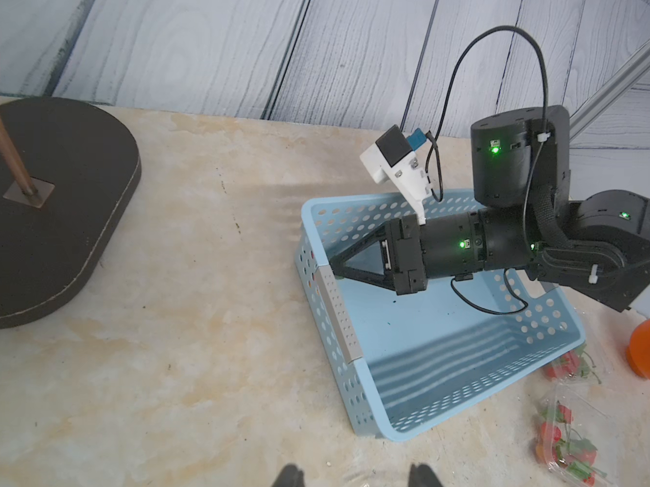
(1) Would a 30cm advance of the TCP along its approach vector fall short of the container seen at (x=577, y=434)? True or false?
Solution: false
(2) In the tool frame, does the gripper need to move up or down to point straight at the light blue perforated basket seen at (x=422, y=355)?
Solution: down
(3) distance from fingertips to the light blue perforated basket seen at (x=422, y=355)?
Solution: 28.9cm
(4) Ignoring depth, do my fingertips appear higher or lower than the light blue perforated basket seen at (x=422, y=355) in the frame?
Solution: lower
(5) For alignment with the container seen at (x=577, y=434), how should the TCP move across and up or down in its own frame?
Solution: 28.9cm to the right, 24.8cm down
